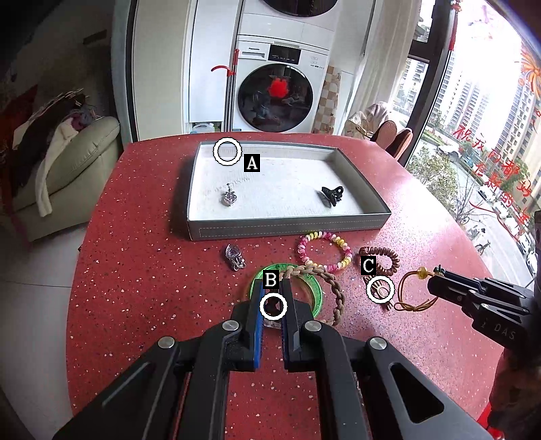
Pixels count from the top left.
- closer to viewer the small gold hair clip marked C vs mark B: mark B
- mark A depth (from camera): 14.7 in
